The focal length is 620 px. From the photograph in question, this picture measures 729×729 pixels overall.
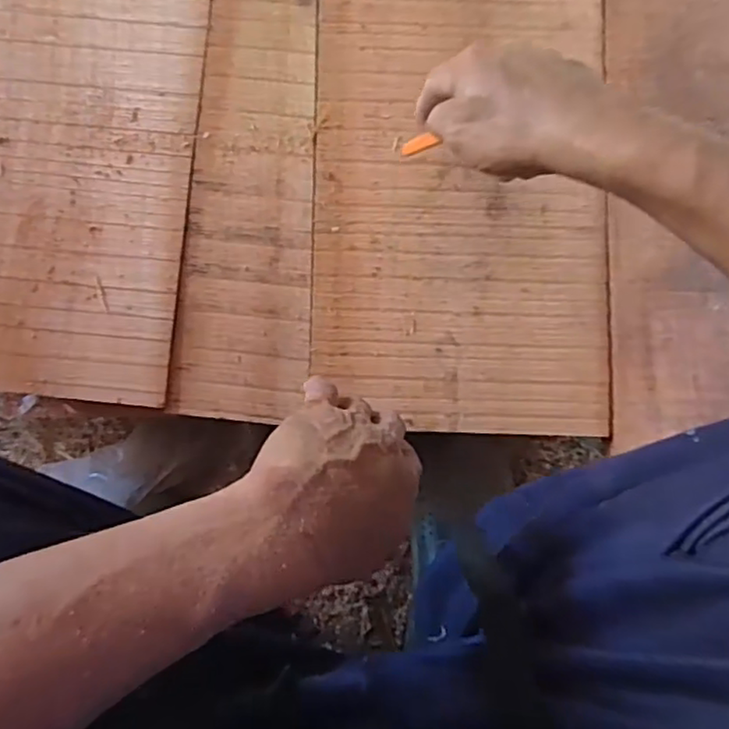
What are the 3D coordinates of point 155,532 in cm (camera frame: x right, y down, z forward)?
(-8.9, 7.0, 26.1)

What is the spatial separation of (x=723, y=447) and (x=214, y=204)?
397mm

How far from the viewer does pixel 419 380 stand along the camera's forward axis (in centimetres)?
55.3

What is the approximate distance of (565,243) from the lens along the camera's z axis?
1.863 feet

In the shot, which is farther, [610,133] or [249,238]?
[249,238]

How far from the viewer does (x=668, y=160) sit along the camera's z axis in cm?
28.8

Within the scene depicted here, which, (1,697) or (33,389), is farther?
(33,389)

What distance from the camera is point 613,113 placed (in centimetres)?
30.1

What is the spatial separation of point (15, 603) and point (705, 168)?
1.090ft

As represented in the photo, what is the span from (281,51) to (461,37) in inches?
6.36

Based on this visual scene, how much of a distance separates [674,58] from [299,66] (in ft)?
1.11

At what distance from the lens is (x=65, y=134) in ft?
1.64

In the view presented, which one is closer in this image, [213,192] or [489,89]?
[489,89]

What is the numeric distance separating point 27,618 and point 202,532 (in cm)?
7.2

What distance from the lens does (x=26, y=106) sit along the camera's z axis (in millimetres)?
495

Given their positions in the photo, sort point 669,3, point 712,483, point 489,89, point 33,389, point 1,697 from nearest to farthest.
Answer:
point 1,697 → point 489,89 → point 712,483 → point 33,389 → point 669,3

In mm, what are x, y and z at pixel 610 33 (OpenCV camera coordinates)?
(219, -302, 572)

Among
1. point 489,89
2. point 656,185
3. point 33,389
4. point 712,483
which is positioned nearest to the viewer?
point 656,185

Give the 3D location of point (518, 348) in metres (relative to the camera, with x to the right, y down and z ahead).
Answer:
(0.128, -0.017, 0.565)

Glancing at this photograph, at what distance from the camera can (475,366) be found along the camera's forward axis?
559 millimetres

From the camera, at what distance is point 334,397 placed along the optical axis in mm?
367

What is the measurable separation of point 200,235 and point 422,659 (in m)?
0.35

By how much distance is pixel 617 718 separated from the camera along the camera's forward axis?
1.158ft
